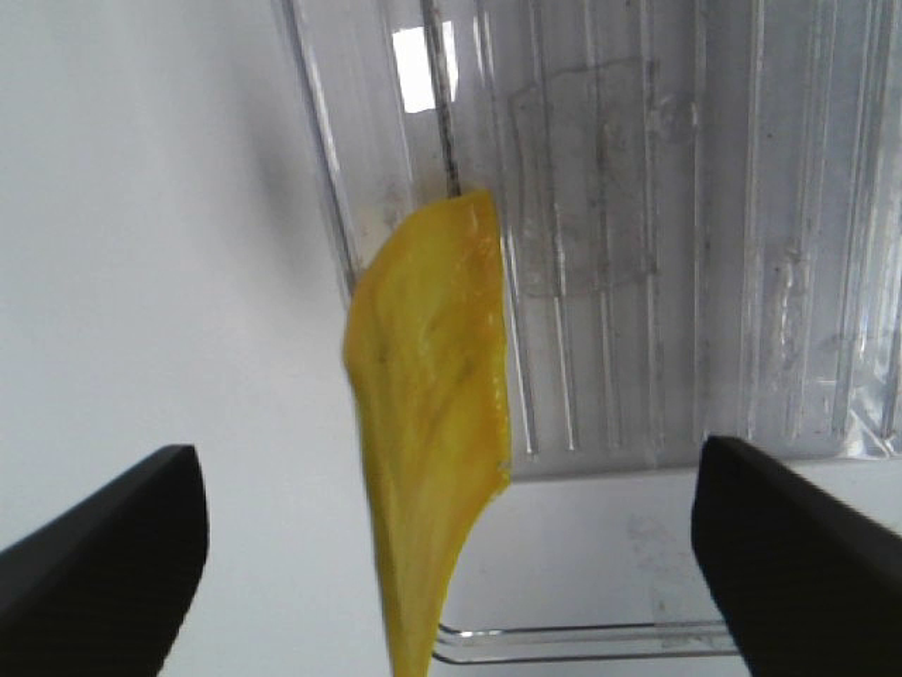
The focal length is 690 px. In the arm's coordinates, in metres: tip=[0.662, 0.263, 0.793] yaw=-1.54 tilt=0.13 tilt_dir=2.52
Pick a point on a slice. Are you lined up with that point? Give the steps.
Slice: pixel (424, 339)
Spot straight below the gripper: (460, 361)
Offset right in the image ≈ -0.008 m
Offset up in the image ≈ 0.009 m
Image right, in the arm's axes = (cos(yaw), sin(yaw)) = (cos(-1.54), sin(-1.54)) = (0.031, -1.000)
Image up, in the arm's axes = (-sin(yaw), cos(yaw)) = (1.000, 0.031)
Move = offset right × image right + offset up × image up = -0.008 × (0.031, -1.000) + 0.009 × (1.000, 0.031) = (0.009, 0.008) m
New position = tip + move = (0.662, 0.263) + (0.009, 0.008) = (0.671, 0.271) m
Distance to move = √(0.009² + 0.008²) = 0.012 m
Lined up (within 0.02 m)? 0.012 < 0.02, so yes
